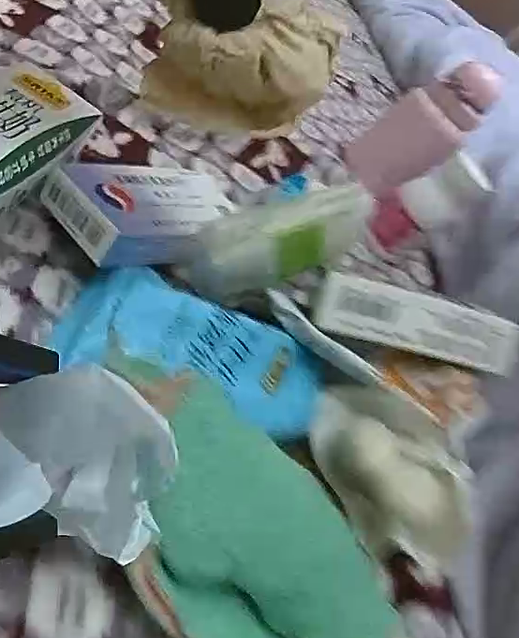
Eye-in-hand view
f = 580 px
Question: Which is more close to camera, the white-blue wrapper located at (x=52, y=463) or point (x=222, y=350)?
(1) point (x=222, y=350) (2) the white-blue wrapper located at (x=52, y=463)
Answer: 2

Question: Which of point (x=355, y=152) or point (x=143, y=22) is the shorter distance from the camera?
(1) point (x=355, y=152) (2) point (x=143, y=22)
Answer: 2

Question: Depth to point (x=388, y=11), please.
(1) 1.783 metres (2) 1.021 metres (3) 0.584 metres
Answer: 2

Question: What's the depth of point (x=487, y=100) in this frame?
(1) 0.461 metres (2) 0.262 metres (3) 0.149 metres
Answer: 1

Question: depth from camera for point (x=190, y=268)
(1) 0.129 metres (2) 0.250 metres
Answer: 2

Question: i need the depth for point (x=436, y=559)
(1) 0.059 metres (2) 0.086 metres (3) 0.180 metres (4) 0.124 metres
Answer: 3

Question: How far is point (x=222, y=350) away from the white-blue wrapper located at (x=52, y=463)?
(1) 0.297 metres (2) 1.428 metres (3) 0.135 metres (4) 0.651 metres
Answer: 3

